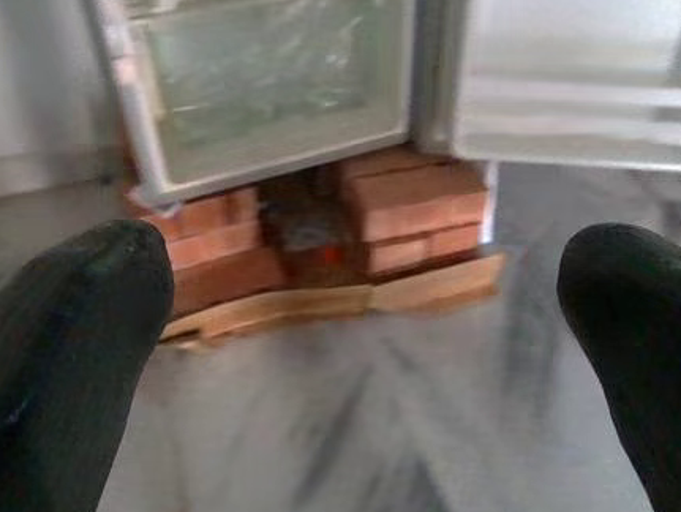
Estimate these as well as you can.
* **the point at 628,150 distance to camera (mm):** 913
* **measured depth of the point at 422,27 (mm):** 929
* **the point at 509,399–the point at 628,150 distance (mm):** 403
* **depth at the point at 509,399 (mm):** 978
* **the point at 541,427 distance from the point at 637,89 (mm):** 517
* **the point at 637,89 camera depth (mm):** 936
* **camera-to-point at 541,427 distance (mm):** 945
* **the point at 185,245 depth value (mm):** 1047
